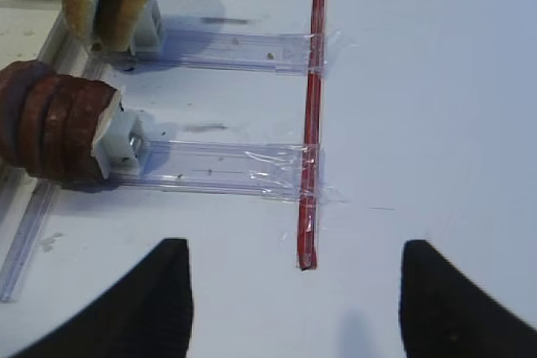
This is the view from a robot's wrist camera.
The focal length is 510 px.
Robot self-check: advance 370 mm in gripper direction; still short of the red strip? (Y/N)
N
lateral offset of the red strip from the gripper fingers? Reply in plain English.
Around 7 mm to the right.
